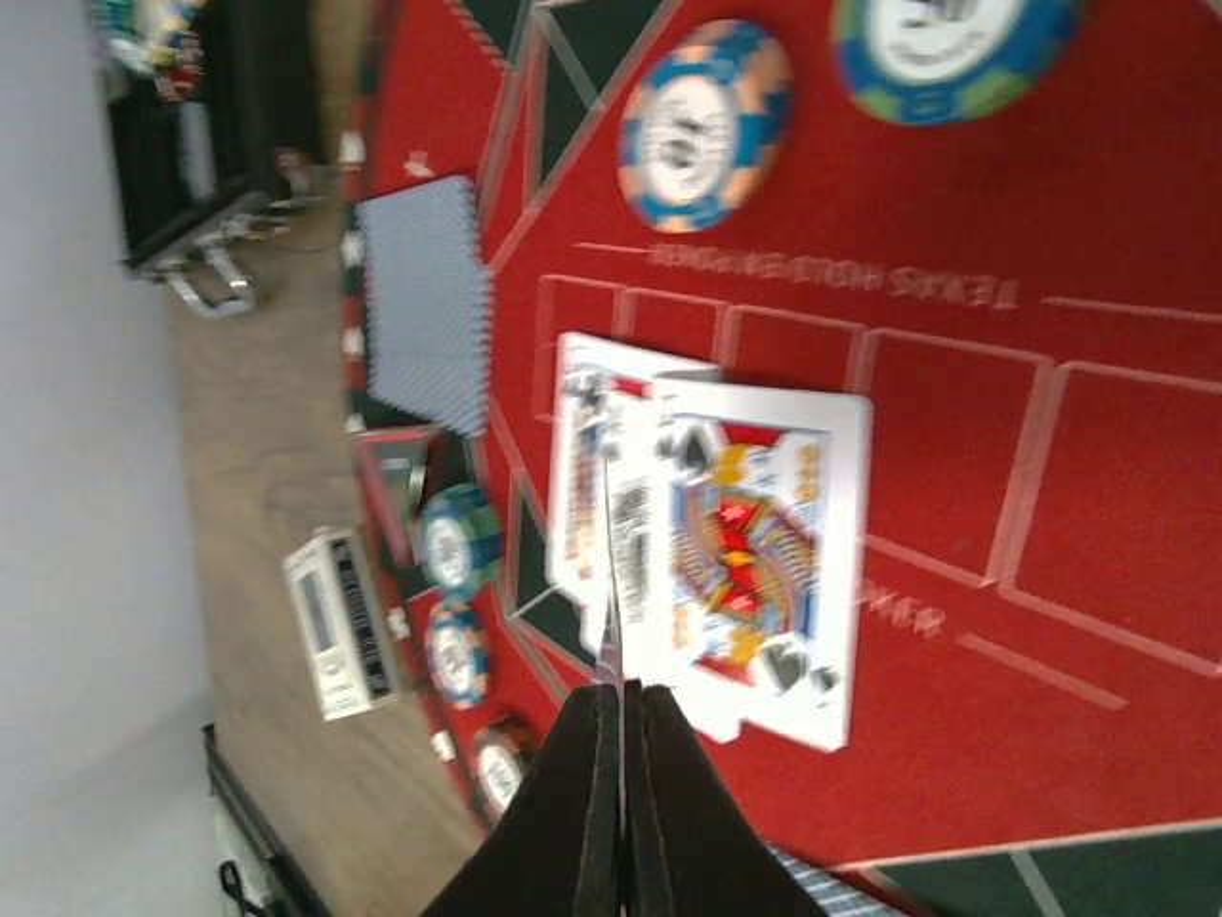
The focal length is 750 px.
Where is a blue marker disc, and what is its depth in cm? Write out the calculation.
Pixel: (923, 62)
Edge pixels: (839, 63), (1051, 63)
Apparent size = 1051 − 839 = 212 px
Real size ≈ 3.6 cm
Depth = focal length × real size / apparent size = 750 × 3.6 / 212 = 12.7 cm
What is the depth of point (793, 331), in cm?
17.1
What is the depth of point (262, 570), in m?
0.509
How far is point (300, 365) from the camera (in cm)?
40.4
